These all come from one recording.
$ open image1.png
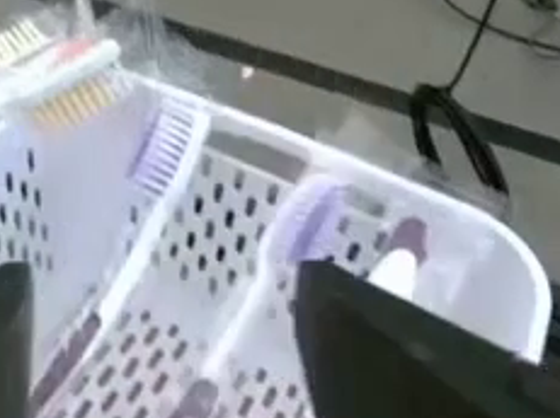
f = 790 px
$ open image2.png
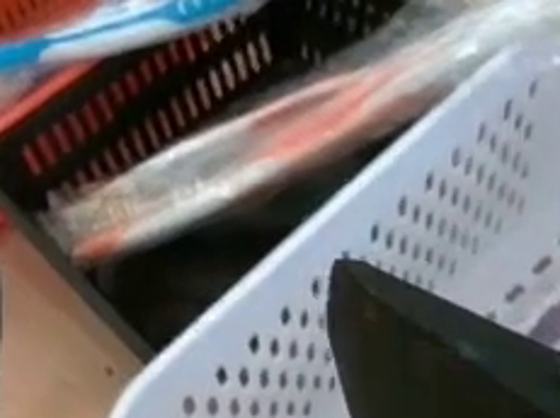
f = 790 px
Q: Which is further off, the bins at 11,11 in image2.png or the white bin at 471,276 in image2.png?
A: The bins is further away.
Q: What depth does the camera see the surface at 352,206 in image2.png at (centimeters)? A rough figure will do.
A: I'd say 20 centimeters.
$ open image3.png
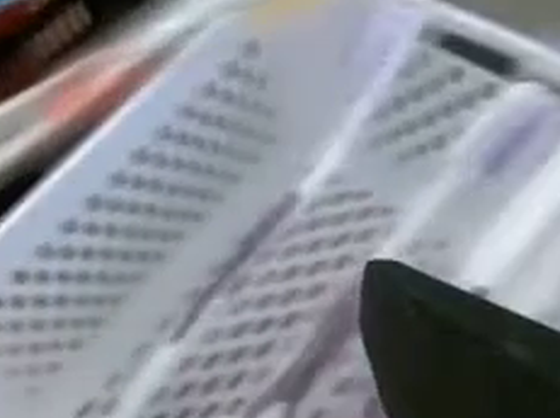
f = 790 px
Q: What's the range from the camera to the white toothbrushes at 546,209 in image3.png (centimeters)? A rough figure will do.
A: 23 centimeters or so.
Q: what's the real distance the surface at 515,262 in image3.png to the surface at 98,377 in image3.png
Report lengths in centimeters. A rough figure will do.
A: Close to 14 centimeters.
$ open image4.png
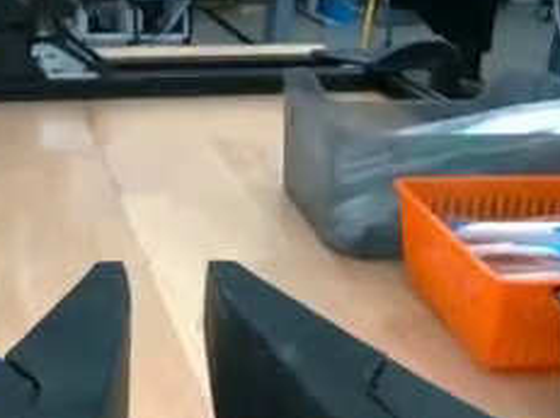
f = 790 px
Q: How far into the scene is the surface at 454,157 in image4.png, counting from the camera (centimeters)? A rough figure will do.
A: Looks like 48 centimeters.
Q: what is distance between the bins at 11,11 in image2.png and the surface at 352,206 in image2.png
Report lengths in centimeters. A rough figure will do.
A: Straight line: 23 centimeters.
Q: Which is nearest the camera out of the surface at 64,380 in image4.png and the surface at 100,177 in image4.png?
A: Closer: the surface at 64,380 in image4.png
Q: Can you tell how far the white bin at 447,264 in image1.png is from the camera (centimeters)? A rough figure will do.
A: The camera is 22 centimeters from the white bin at 447,264 in image1.png.
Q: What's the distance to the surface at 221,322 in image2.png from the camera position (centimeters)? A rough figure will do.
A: The depth is 18 centimeters.
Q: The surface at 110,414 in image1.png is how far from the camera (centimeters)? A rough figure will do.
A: Depth: 21 centimeters.
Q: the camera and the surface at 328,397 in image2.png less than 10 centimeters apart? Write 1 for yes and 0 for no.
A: 0
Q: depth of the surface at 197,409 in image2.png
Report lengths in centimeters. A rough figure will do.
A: Looks like 19 centimeters.
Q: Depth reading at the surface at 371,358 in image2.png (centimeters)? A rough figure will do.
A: That's 10 centimeters.
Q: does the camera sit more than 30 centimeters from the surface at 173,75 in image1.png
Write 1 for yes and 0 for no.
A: 0
